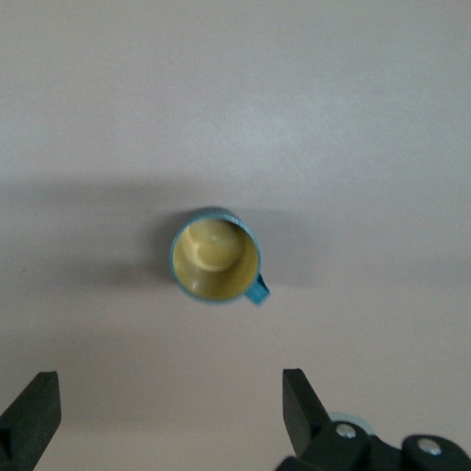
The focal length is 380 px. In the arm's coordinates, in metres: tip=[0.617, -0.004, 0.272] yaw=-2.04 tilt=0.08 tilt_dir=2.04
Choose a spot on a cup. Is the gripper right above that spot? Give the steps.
Cup: at (216, 252)
Going straight down, the gripper lands at: (196, 246)
Error right in the picture: about 0.022 m
Error up in the picture: about -0.007 m
Picture right, in the arm's axes = (cos(yaw), sin(yaw)) = (cos(-2.04), sin(-2.04)) = (-0.452, -0.892)
Picture up, in the arm's axes = (-sin(yaw), cos(yaw)) = (0.892, -0.452)
Move = error right * picture right + error up * picture up = 0.022 * (-0.452, -0.892) + (-0.007) * (0.892, -0.452) = (-0.016, -0.016) m
Target = tip + move = (0.617, -0.004) + (-0.016, -0.016) = (0.601, -0.020) m
Distance to move = sqrt((-0.016)^2 + (-0.016)^2) = 0.023 m
Lined up (within 0.02 m)? 0.023 >= 0.02, so no
